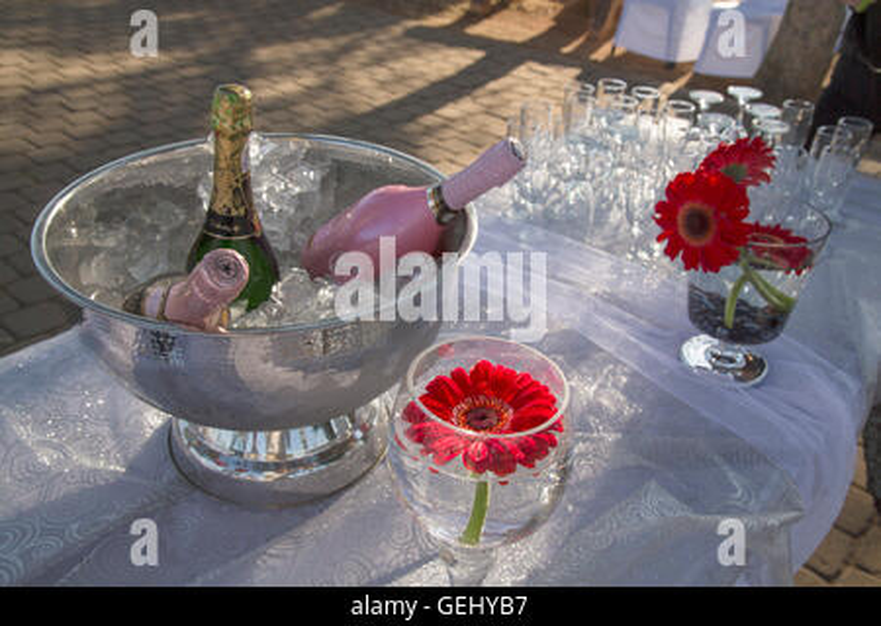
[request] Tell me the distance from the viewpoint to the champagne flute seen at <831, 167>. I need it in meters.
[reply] 1.478 m
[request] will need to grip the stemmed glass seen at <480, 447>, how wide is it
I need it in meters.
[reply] 0.132 m
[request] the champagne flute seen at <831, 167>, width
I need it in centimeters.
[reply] 5.4 cm
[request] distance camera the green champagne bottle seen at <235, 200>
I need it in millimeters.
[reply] 1036 mm
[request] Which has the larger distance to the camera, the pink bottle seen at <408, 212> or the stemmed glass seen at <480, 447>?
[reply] The pink bottle
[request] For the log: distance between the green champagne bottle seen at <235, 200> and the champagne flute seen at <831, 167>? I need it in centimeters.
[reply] 83.5 cm
